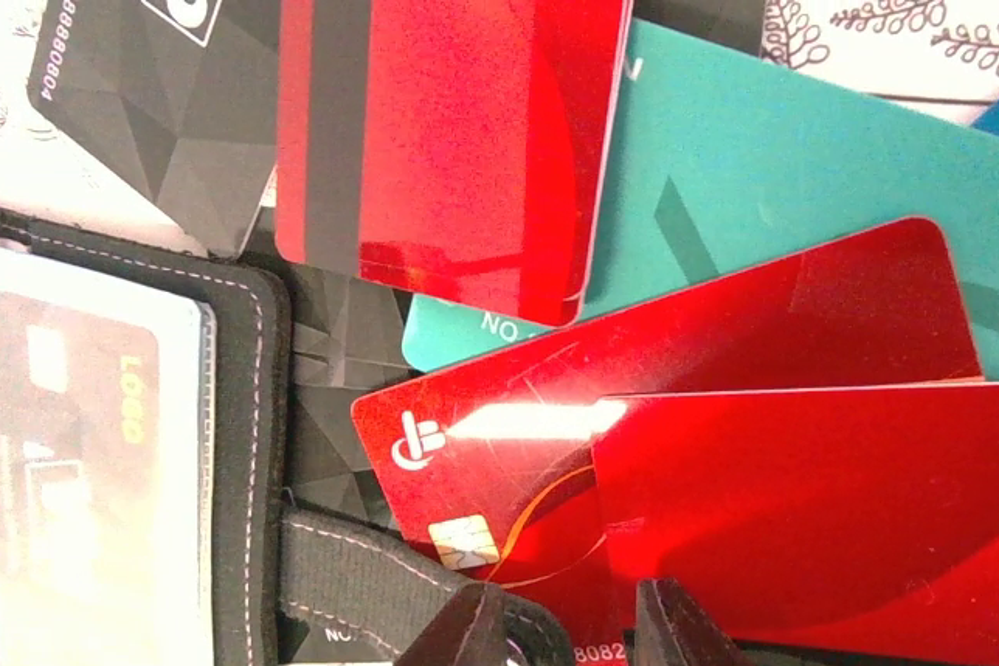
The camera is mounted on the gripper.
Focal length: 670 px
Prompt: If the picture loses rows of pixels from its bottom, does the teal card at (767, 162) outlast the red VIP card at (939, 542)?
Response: yes

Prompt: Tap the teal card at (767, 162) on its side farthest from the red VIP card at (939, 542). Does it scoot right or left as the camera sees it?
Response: right

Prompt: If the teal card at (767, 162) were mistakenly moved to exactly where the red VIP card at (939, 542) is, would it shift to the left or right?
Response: right

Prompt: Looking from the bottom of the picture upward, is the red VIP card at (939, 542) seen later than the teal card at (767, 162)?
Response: no

